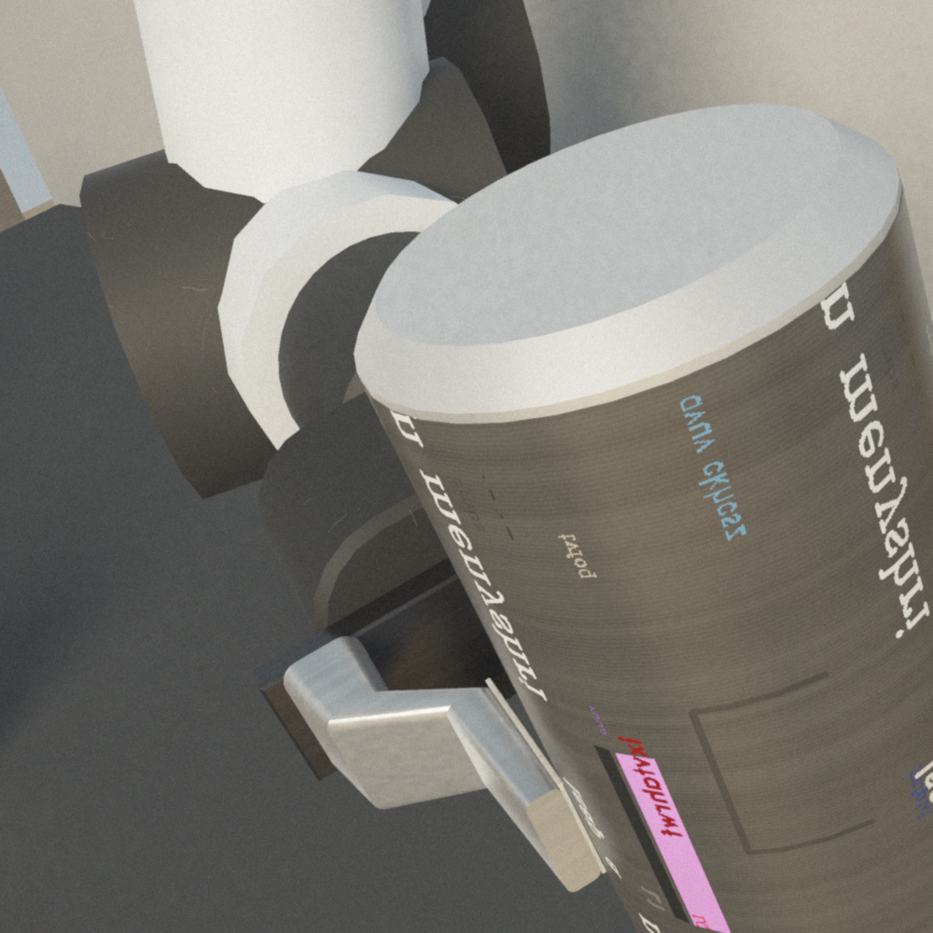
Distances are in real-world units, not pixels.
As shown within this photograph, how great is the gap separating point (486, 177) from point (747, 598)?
209 mm

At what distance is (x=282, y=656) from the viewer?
0.577 ft

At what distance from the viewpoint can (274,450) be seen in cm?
31.5

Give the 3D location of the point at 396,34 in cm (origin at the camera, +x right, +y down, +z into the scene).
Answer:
(-1.7, -10.5, 29.3)

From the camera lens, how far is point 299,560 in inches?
7.33

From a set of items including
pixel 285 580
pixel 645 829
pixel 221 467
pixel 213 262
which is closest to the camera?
pixel 645 829

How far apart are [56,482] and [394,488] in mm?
513

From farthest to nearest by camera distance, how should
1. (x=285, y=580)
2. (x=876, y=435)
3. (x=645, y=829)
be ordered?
(x=285, y=580)
(x=645, y=829)
(x=876, y=435)

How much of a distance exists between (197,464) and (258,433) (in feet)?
0.06

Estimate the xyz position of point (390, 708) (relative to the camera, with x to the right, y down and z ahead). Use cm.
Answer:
(-1.0, 3.2, 15.8)

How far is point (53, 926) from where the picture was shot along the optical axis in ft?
1.25

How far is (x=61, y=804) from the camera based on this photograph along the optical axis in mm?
428

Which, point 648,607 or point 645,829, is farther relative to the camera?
point 645,829

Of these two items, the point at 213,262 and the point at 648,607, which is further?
the point at 213,262

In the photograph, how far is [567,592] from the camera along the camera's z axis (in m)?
0.11

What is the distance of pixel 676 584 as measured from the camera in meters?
0.10

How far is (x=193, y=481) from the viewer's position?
0.32m

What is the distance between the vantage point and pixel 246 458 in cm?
31.3

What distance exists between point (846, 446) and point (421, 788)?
0.292 ft

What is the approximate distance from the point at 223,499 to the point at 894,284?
51.0 cm

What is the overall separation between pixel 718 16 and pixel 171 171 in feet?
1.01

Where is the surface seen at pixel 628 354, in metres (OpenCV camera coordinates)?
(0.012, -0.009, 0.092)
